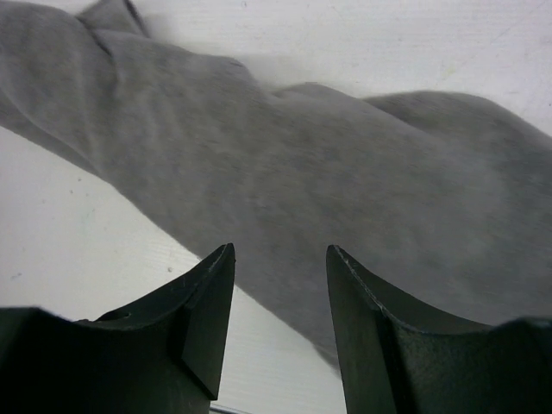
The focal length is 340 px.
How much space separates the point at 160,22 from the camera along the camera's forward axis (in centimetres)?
28.1

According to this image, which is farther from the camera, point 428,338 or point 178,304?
point 178,304

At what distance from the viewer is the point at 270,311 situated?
0.274 metres

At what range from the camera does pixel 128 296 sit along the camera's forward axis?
311mm

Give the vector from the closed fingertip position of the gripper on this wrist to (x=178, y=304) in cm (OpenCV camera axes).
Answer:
(-2.4, 0.4, -6.8)

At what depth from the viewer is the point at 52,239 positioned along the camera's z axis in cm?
33.1

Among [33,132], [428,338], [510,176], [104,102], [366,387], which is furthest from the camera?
[33,132]

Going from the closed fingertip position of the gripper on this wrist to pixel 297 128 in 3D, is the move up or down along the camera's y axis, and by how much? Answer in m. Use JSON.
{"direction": "up", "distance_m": 0.077}

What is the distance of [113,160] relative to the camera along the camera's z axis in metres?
0.280

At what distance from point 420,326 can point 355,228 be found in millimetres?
181

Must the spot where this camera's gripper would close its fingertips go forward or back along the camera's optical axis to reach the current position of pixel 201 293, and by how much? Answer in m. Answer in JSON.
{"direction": "back", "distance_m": 0.058}

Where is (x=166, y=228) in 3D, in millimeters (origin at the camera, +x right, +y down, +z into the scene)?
(-97, 13, 283)

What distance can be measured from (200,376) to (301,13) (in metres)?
0.252

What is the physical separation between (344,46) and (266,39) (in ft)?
0.199

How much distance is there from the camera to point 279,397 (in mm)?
277

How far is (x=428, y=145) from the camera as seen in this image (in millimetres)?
226

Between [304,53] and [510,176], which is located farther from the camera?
[304,53]

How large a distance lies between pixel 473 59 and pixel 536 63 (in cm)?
3.7

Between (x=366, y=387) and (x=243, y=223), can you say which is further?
(x=243, y=223)

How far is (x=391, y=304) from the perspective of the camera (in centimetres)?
8.3

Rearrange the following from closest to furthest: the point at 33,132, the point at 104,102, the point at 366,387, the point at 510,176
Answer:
the point at 366,387 → the point at 510,176 → the point at 104,102 → the point at 33,132

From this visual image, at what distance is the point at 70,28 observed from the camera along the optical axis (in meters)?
0.277

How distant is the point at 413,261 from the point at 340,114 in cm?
11.4

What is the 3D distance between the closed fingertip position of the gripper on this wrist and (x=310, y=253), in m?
0.104

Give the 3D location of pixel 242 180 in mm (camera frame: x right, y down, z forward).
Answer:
(-30, -24, 254)

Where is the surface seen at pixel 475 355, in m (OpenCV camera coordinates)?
(0.024, 0.018, 0.041)

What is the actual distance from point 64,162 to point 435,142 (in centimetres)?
32.4
